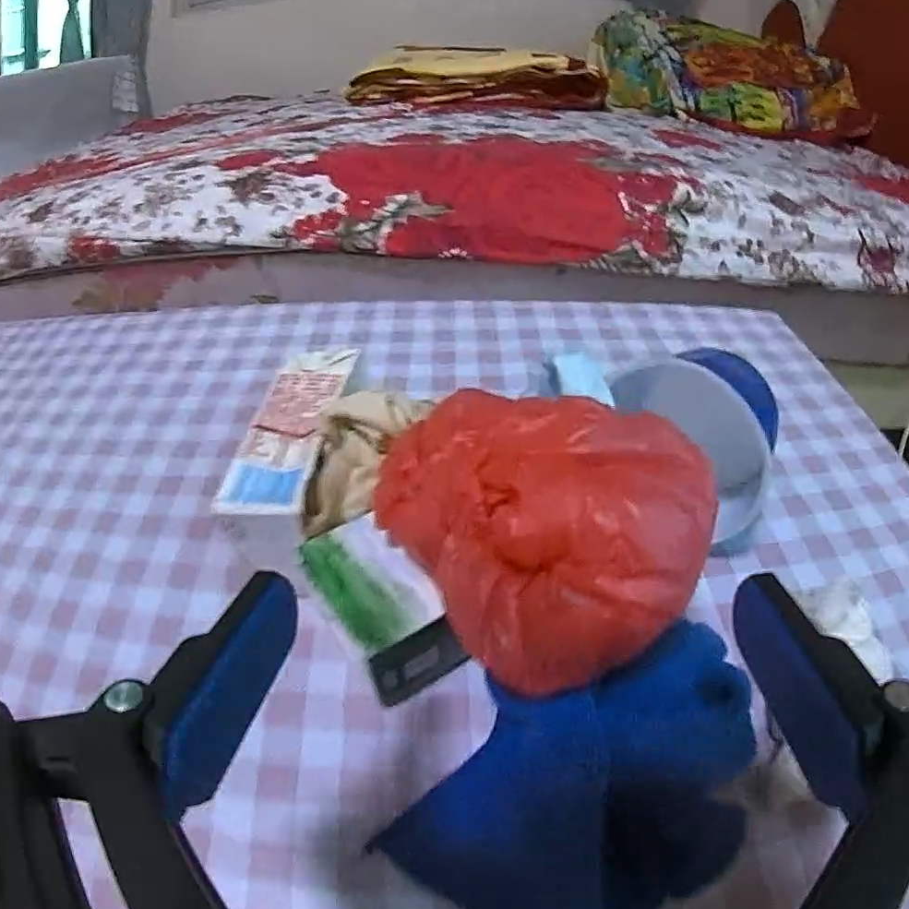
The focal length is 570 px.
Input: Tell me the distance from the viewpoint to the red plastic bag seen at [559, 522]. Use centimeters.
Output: 12.9 centimeters.
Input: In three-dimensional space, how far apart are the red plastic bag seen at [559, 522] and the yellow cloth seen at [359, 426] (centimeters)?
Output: 11.0 centimeters.
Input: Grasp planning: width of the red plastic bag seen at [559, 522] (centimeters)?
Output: 7.5 centimeters.
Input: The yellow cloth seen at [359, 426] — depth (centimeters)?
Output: 21.3 centimeters.
